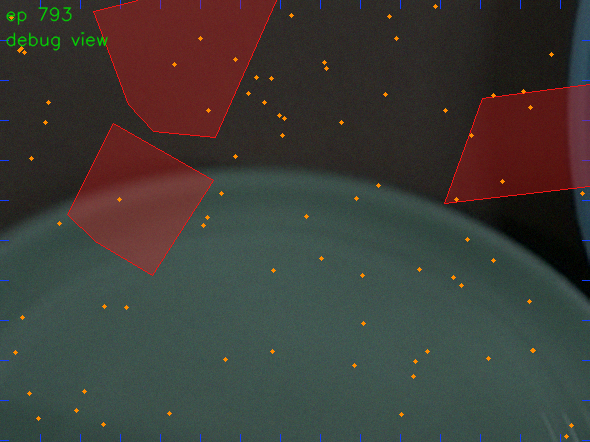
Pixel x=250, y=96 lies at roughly 197 mm from the camera.
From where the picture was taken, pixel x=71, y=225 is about 174 mm away.
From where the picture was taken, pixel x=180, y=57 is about 196 mm away.
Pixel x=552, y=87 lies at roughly 198 mm from the camera.
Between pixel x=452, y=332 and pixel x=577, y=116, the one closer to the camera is pixel x=577, y=116.
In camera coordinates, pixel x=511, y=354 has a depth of 201 mm.
